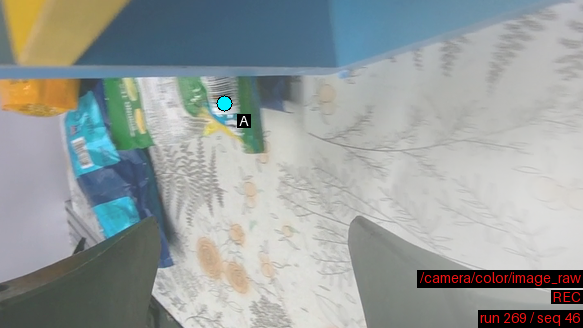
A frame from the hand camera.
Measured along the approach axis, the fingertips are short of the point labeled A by 2.4 in.
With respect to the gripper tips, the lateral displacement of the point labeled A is 0.6 in left.
